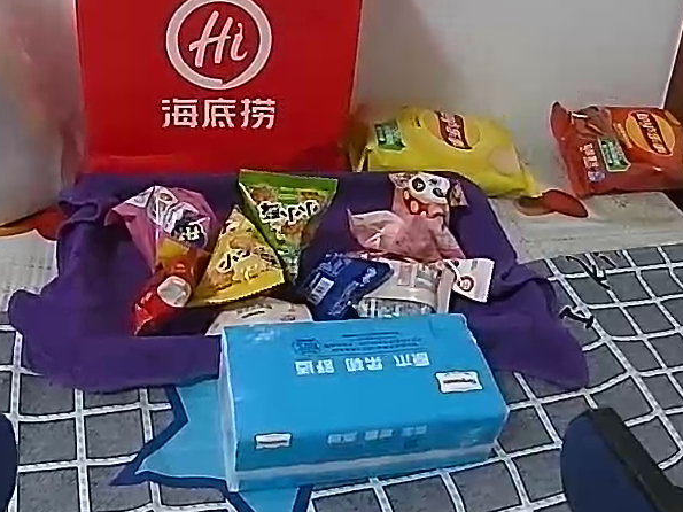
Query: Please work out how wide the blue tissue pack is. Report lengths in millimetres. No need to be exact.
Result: 94
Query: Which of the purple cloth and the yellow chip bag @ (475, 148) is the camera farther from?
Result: yellow chip bag
